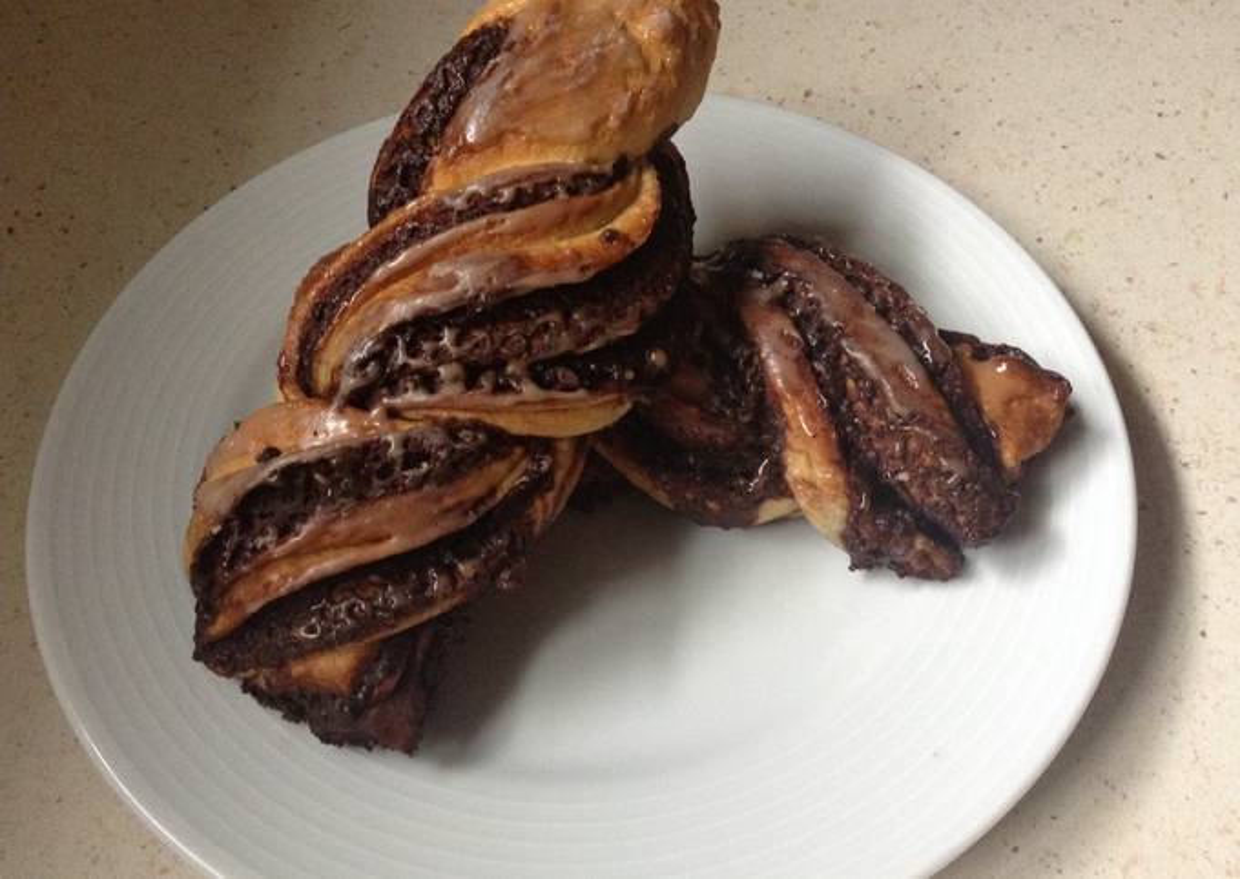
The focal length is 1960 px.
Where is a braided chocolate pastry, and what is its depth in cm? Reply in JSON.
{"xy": [836, 413], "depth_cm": 42.4}
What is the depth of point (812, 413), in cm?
42.0
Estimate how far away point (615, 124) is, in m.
0.395
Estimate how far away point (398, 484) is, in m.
0.388
